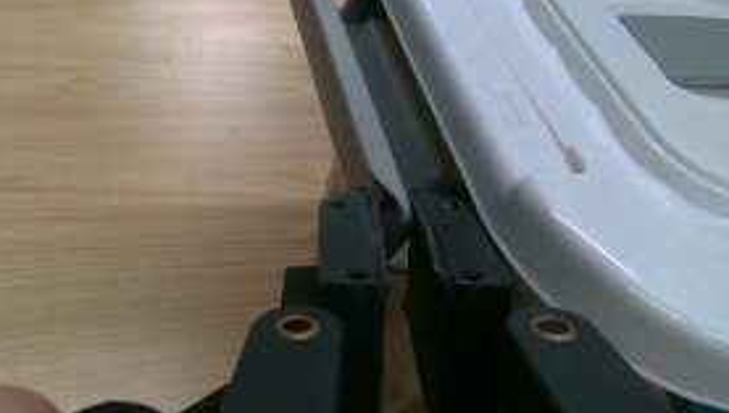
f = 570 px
<question>Which is at a greater distance from the camera, the surface at (x=272, y=82) or the surface at (x=630, y=282)?</question>
<answer>the surface at (x=272, y=82)</answer>
<question>Which is at a greater distance from the camera, the surface at (x=35, y=361) or the surface at (x=277, y=156)?</question>
<answer>the surface at (x=277, y=156)</answer>
<question>Which is at a greater distance from the camera, the surface at (x=272, y=161) or the surface at (x=172, y=232)?</question>
<answer>the surface at (x=272, y=161)</answer>
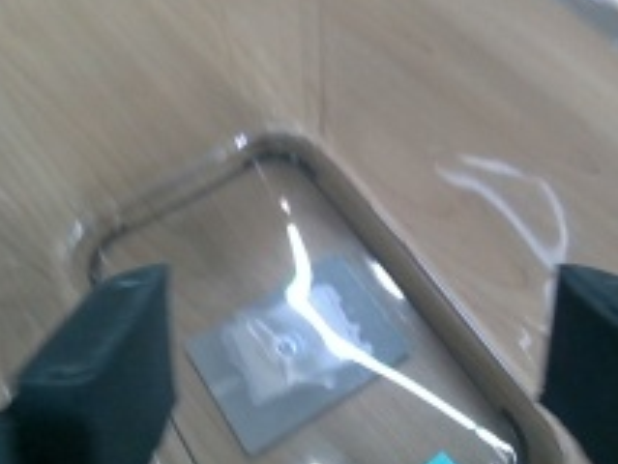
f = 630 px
<question>Which is at a greater distance from the camera, the surface at (x=126, y=337) or the surface at (x=103, y=53)?</question>
<answer>the surface at (x=103, y=53)</answer>
<question>Which is at a greater distance from the camera, the surface at (x=137, y=218) or the surface at (x=85, y=419)?</question>
<answer>the surface at (x=137, y=218)</answer>
